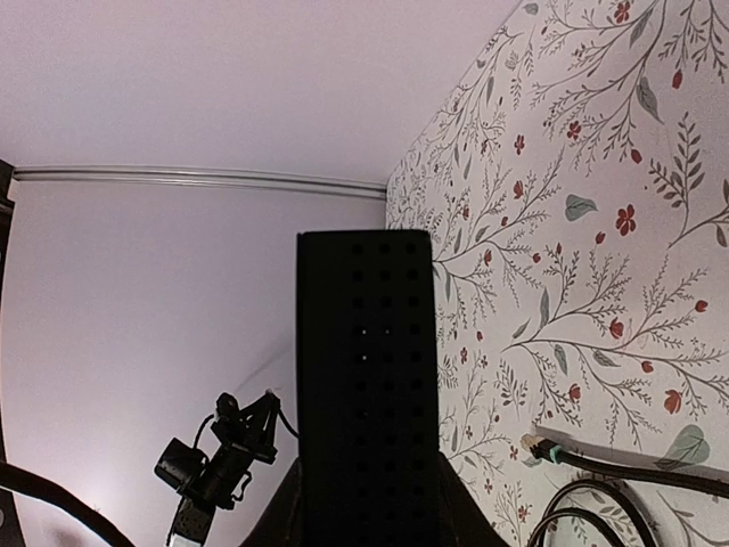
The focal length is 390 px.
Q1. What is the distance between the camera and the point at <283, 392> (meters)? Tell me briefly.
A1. About 0.783 m from the camera.

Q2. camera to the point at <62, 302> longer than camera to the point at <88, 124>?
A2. Yes

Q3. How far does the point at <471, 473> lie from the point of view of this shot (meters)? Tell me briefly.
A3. Maybe 0.332 m.

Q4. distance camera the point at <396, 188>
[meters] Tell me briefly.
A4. Roughly 0.725 m from the viewpoint.

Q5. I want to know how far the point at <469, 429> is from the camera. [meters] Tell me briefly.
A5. About 0.351 m.

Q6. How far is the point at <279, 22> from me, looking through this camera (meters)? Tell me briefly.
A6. Around 0.344 m.

